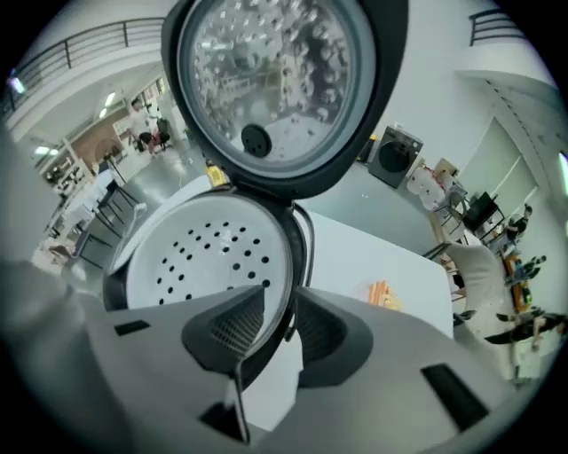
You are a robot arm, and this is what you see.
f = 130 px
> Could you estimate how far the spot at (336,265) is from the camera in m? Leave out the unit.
0.357
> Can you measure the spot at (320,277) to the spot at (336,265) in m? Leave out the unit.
0.062
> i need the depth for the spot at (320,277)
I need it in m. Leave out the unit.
0.337
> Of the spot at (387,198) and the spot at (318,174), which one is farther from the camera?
spot at (387,198)
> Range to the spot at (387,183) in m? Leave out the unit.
1.903
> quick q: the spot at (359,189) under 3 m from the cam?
yes
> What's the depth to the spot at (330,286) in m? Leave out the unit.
0.319
